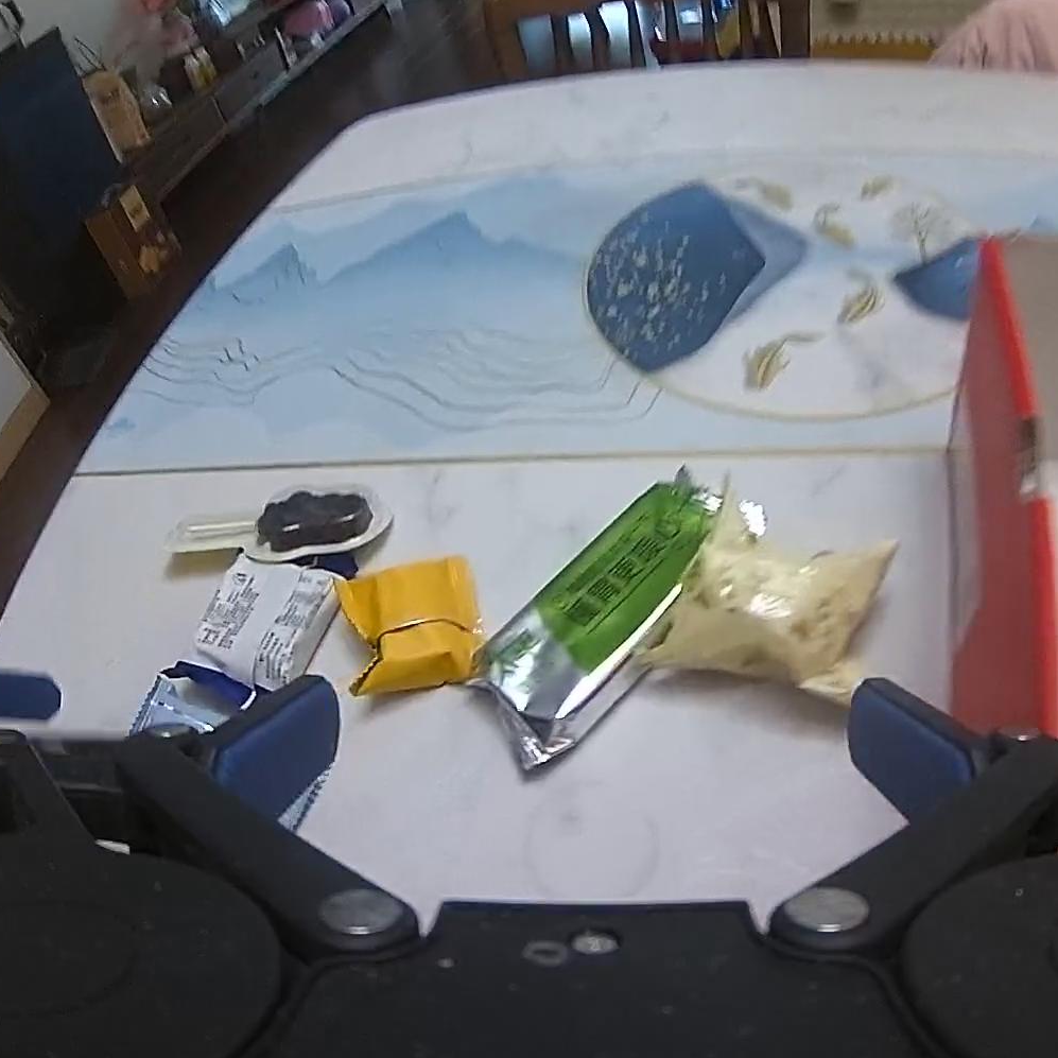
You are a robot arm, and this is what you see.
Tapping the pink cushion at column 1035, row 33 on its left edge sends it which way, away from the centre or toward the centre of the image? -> Away from the centre.
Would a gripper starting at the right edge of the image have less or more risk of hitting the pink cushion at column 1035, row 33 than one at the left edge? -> More.
